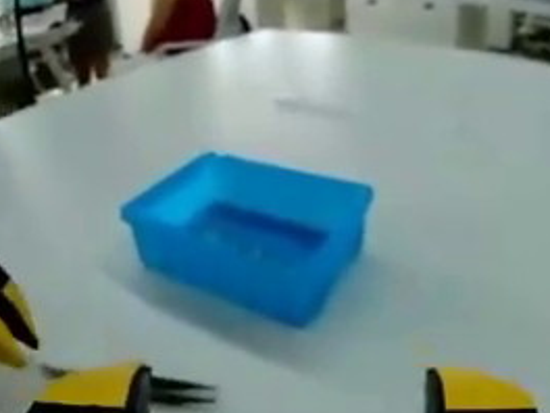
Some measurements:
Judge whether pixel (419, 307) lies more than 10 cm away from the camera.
yes
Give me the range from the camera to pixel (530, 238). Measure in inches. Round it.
approximately 14 in
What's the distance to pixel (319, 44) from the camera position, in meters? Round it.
approximately 1.11 m
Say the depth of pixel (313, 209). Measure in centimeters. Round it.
approximately 37 cm
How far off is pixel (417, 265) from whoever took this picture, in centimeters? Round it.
approximately 34 cm
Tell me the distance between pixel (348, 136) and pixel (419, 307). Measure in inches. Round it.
approximately 12 in
